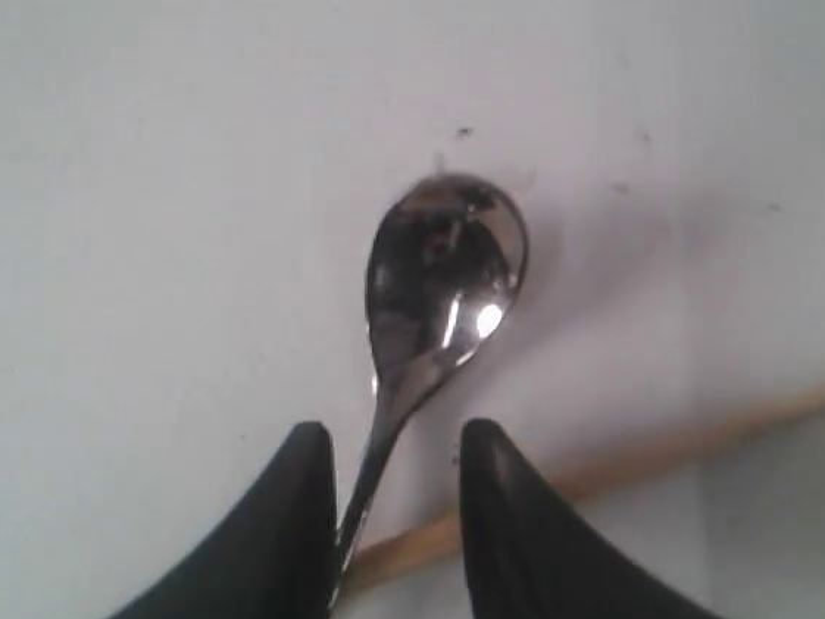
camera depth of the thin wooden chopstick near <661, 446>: 0.151 m
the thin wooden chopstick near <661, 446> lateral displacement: right by 0.056 m
